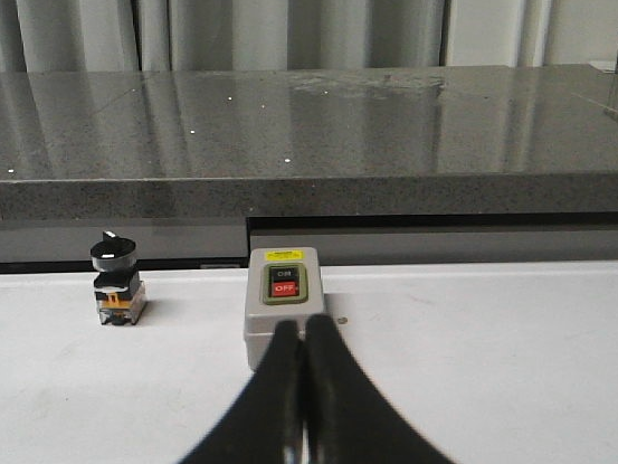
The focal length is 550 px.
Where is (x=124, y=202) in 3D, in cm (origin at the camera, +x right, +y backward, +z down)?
(-16.8, -49.8, -2.7)

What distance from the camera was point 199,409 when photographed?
37.1 centimetres

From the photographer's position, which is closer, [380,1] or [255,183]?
[255,183]

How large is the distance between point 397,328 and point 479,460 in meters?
0.134

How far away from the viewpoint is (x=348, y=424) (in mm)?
75

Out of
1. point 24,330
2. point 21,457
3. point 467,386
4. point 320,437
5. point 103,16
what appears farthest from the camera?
point 103,16

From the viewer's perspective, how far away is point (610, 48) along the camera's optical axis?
3.452 feet

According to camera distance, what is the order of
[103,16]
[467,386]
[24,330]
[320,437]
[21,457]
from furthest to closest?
[103,16] > [24,330] > [467,386] > [21,457] > [320,437]

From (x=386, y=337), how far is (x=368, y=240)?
127 mm

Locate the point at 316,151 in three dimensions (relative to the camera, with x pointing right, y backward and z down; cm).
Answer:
(0.8, -57.0, -8.4)

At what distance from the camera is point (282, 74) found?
0.990 m

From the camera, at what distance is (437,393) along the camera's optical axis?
38.5cm

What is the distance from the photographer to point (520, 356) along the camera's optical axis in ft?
1.379

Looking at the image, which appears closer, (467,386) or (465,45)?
(467,386)

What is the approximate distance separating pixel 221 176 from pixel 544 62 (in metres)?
0.809

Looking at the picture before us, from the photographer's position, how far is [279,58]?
3.389ft

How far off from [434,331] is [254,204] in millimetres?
192

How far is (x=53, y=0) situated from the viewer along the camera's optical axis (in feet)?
3.200

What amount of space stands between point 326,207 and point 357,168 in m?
0.049

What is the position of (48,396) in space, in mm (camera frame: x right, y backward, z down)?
(-178, -381, 112)

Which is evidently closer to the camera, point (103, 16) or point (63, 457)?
point (63, 457)

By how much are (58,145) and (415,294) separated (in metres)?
0.405

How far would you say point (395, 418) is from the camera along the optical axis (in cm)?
7.8
